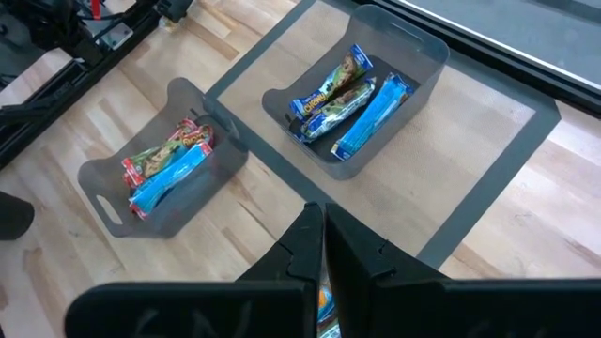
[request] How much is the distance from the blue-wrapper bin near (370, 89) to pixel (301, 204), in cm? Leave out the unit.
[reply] 17.4
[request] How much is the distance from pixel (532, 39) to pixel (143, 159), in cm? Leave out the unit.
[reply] 161.6
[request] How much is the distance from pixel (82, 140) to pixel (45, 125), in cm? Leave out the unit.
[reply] 9.5
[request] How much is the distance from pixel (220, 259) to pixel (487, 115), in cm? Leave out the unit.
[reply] 38.7
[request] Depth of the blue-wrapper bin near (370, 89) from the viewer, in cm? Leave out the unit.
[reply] 40.1
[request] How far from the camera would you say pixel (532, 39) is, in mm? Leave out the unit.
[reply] 1319
